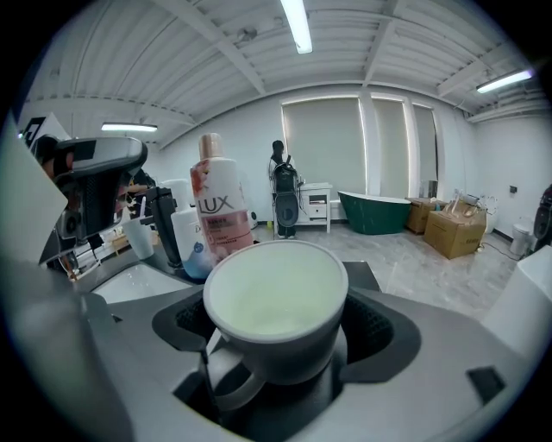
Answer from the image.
### When you look at this picture and think about how far things are from the camera, which would you say is nearer, the spot at [355, 123] or the spot at [229, 142]?
The spot at [355, 123].

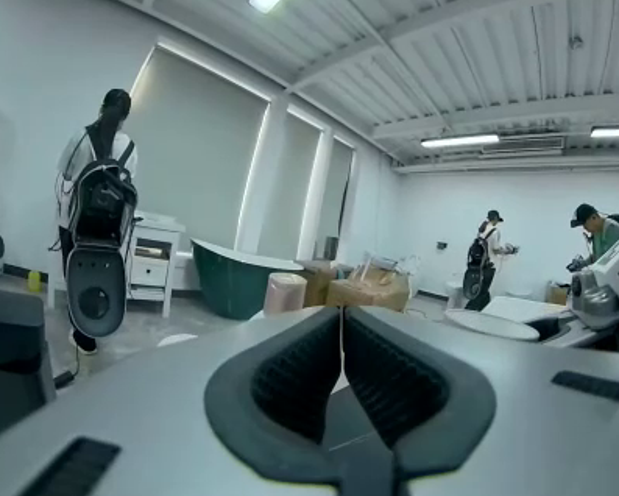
### When you look at this picture and think about how far things are from the camera, which would you say is nearer, the spot at [186, 19] or the spot at [512, 200]?
The spot at [186, 19].

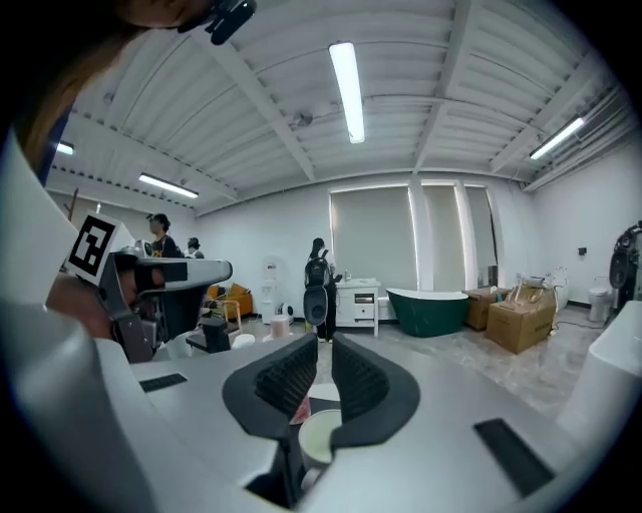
### When you look at this picture and think about how far things are from the camera, which would you say is nearer, the spot at [314, 207] or the spot at [421, 280]?
The spot at [421, 280].

